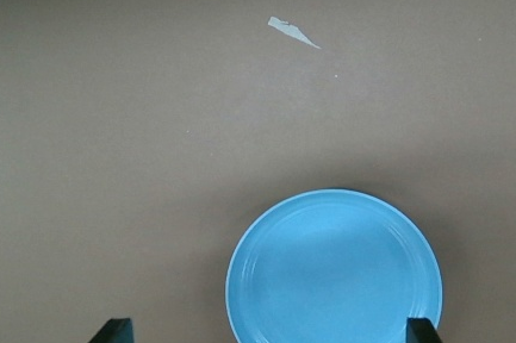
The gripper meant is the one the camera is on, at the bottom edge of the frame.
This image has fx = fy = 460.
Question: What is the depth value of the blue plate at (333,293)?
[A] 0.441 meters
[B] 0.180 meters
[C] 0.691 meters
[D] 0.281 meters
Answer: [A]

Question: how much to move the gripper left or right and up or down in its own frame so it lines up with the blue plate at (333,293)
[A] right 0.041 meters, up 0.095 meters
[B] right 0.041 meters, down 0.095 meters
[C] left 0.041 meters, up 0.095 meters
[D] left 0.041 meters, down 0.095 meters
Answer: [B]

